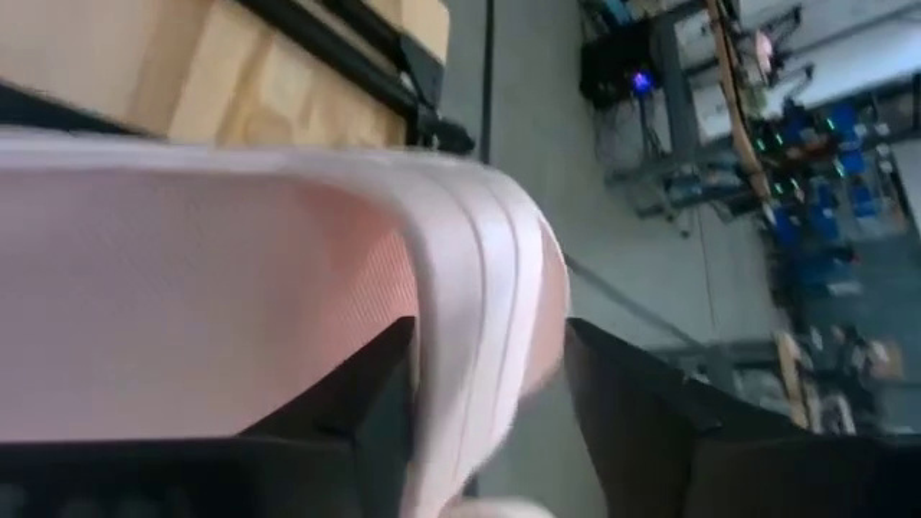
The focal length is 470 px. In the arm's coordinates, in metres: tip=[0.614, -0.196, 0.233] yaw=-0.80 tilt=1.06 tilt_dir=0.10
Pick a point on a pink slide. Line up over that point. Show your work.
Pink slide: at (170, 287)
Where the gripper would land: (487, 338)
Error right in the picture ≈ -0.045 m
Error up in the picture ≈ 0.021 m
Picture right, in the arm's axes = (cos(yaw), sin(yaw)) = (cos(-0.80), sin(-0.80)) = (0.697, -0.717)
Picture up, in the arm's axes = (-sin(yaw), cos(yaw)) = (0.717, 0.697)
Move = error right × picture right + error up × picture up = -0.045 × (0.697, -0.717) + 0.021 × (0.717, 0.697) = (-0.016, 0.047) m
Target = tip + move = (0.614, -0.196) + (-0.016, 0.047) = (0.598, -0.149) m
Distance to move = √((-0.016)² + 0.047²) = 0.050 m
Lined up already (within 0.02 m)? 0.050 ≥ 0.02, so no
